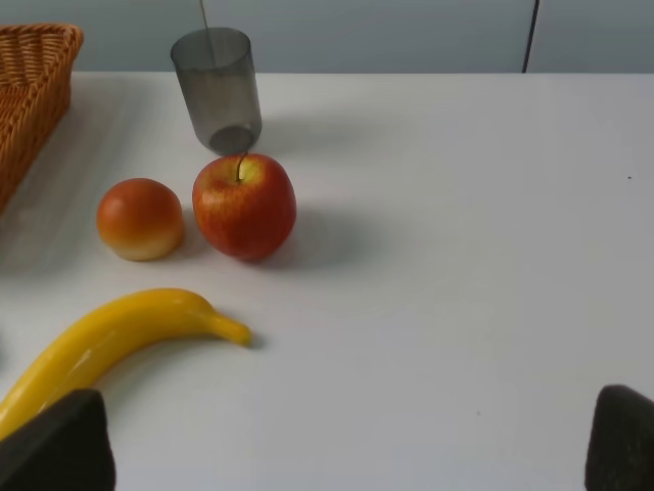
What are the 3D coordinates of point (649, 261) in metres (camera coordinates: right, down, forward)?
(0.239, 0.009, 0.458)

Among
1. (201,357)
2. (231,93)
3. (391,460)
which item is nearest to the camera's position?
(391,460)

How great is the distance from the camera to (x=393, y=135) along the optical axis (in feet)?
1.91

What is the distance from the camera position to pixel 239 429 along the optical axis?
39.6 cm

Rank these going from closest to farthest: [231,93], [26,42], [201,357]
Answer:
[201,357] → [231,93] → [26,42]

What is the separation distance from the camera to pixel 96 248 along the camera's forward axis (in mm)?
517

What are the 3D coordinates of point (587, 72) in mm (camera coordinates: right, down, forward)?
(281, -190, 666)

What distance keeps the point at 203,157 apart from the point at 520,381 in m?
0.35

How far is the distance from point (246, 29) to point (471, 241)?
0.38 meters

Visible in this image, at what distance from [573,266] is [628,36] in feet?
1.03

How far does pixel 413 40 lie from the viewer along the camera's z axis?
2.201ft

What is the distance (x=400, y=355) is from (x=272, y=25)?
0.43m

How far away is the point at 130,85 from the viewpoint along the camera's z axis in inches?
26.64

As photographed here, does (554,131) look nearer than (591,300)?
No

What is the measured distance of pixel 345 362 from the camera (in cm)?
42.2

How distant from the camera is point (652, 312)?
0.43m

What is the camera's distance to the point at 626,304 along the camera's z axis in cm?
43.4

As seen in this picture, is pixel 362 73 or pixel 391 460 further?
pixel 362 73

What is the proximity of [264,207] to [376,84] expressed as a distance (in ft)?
0.84

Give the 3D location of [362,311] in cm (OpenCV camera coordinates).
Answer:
(2.7, 4.5, 44.9)

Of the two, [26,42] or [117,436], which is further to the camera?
[26,42]

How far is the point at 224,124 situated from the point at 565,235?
1.015 feet

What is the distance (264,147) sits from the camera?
0.59 m
